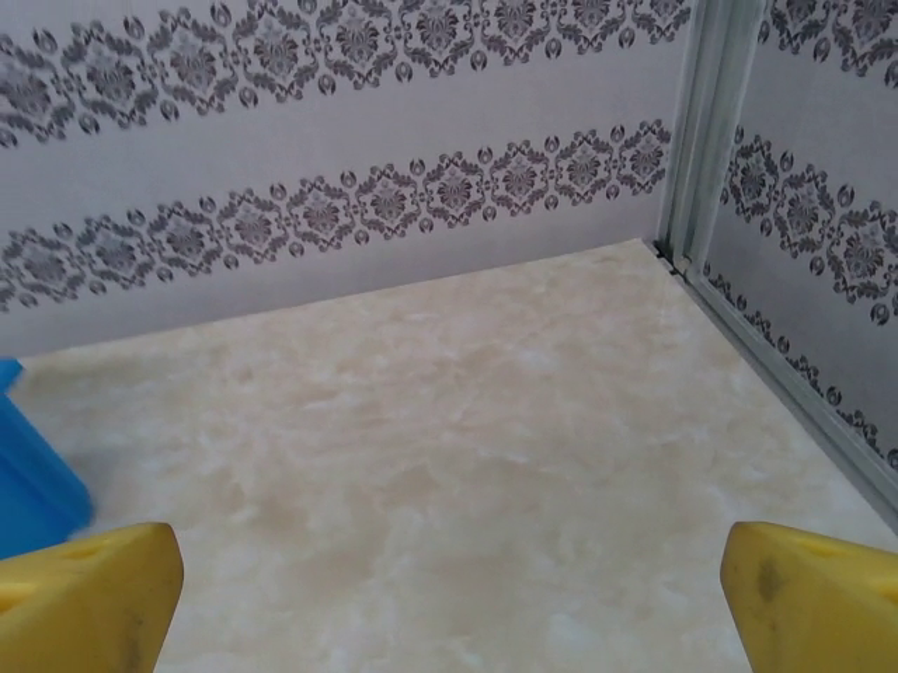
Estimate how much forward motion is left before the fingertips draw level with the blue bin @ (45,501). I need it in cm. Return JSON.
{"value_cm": 18.2}
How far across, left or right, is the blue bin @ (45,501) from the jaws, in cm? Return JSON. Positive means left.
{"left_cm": 23.8}
